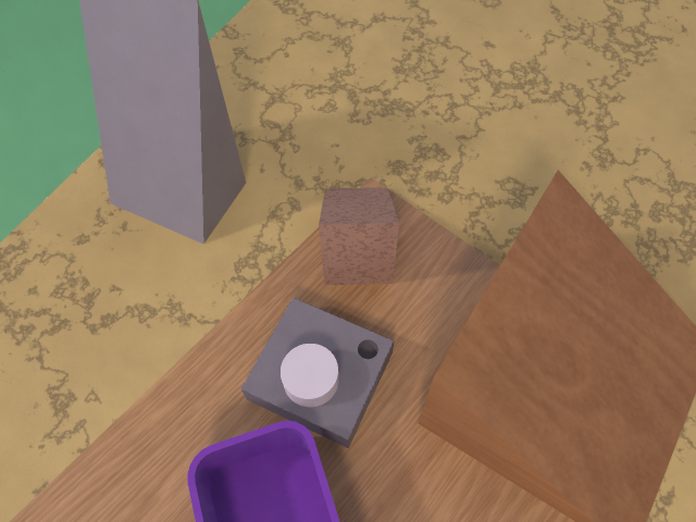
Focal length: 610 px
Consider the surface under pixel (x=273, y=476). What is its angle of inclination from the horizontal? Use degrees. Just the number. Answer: 0
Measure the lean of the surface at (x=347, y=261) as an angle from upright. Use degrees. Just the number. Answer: 0
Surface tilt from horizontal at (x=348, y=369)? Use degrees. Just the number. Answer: 0
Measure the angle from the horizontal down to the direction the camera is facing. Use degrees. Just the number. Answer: 61
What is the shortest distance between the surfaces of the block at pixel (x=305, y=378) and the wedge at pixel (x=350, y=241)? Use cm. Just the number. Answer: 2.5
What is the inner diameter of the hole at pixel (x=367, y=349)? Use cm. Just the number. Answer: 1.2
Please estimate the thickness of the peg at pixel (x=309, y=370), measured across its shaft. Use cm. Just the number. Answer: 3.2
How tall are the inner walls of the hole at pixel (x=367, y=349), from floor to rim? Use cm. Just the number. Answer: 1.1
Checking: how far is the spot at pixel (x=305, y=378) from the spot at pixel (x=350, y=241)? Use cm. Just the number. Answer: 8.2
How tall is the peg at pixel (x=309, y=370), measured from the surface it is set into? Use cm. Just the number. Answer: 1.6
